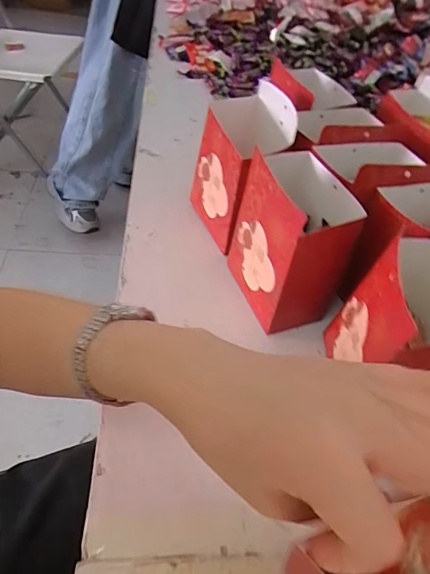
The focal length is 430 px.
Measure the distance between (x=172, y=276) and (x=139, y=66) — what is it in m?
0.907

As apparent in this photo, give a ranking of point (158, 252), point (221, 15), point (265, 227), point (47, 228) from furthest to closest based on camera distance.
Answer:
point (47, 228) → point (221, 15) → point (158, 252) → point (265, 227)

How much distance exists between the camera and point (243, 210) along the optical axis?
0.396m

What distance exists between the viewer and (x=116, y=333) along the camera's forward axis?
241 mm

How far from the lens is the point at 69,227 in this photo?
4.652ft

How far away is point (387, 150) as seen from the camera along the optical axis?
42.8cm

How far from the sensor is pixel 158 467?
323mm

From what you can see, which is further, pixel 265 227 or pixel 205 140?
pixel 205 140

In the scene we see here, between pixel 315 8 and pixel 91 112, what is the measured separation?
0.668 meters

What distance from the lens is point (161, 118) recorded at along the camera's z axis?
2.190 ft

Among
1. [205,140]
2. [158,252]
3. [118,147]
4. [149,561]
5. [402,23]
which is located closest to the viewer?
[149,561]

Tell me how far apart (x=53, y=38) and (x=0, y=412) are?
4.113 feet

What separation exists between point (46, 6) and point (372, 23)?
2.096 meters

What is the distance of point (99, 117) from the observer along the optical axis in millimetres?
1247

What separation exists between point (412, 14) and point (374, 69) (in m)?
0.130

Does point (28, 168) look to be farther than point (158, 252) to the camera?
Yes

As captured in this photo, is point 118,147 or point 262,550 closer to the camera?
point 262,550

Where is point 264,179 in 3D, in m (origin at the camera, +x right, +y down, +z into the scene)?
(0.040, -0.087, 0.347)

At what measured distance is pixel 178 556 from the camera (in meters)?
0.282

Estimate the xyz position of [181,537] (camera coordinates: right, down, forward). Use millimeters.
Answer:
(-23, 170, 291)

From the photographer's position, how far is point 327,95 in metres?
0.523

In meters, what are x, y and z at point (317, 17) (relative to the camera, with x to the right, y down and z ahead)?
(0.231, -0.607, 0.960)

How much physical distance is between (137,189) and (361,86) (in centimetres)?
47.8
